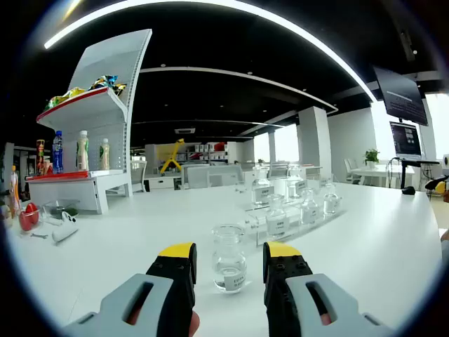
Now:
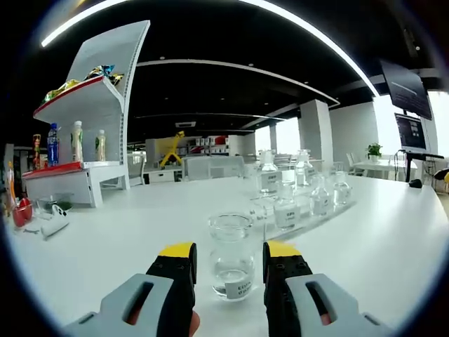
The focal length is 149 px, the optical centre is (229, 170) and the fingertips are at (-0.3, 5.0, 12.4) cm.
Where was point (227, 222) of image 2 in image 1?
[225, 231]
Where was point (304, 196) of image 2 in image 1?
[294, 207]
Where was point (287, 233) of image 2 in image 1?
[279, 239]
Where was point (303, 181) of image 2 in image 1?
[294, 193]
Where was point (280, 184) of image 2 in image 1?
[271, 198]
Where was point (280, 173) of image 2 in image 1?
[272, 188]
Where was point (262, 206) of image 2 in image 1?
[255, 216]
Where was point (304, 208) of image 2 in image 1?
[294, 218]
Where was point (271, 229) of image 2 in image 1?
[263, 236]
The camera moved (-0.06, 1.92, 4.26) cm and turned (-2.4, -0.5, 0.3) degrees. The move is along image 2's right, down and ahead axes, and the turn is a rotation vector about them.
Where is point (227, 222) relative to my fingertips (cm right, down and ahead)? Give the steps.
Match in image 1: (225, 231)
Lens distortion: small
Corrected for the turn = (225, 231) rotated by (2.4, 0.5, -0.3) degrees = (227, 224)
Shift in y = 224 - 222 = 2 px, too small to triangulate
Depth: about 11.8 cm
Right of the camera = (x - centre x) * depth / focal length = (227 - 229) * 11.8 / 149 = -0.2 cm
Down from the camera = (y - centre y) * depth / focal length = (222 - 170) * 11.8 / 149 = 4.1 cm
From the fingertips = (right, down, depth) - fingertips = (-0.2, 4.1, 11.8) - (-0.3, 5.0, 12.4) = (0.1, -0.9, -0.6) cm
Between the fingers? yes
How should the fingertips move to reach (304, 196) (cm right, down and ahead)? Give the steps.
Match in image 1: (294, 207)
Lens distortion: small
Corrected for the turn = (294, 207) rotated by (2.4, 0.5, -0.3) degrees = (295, 200)
Shift in x = 295 - 304 = -9 px, too small to triangulate
Depth: about 27.7 cm
Right of the camera: about 15.7 cm
Down from the camera: about 5.3 cm
From the fingertips = (right, down, depth) - fingertips = (15.7, 5.3, 27.7) - (-0.3, 5.0, 12.4) = (16.0, 0.3, 15.3) cm
Between the fingers? no
